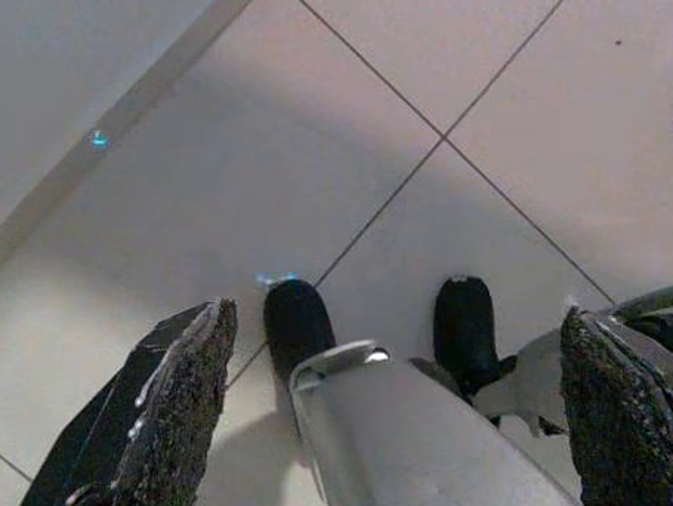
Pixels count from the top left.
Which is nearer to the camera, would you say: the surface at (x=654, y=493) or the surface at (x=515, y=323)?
The nearer one is the surface at (x=654, y=493).

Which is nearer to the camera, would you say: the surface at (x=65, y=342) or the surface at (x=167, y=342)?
The nearer one is the surface at (x=167, y=342).

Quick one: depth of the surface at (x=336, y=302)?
Approximately 689 millimeters.

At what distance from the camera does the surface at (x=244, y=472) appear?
Close to 648 millimeters.

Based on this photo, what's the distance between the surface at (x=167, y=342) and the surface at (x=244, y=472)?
Roughly 600 millimeters.

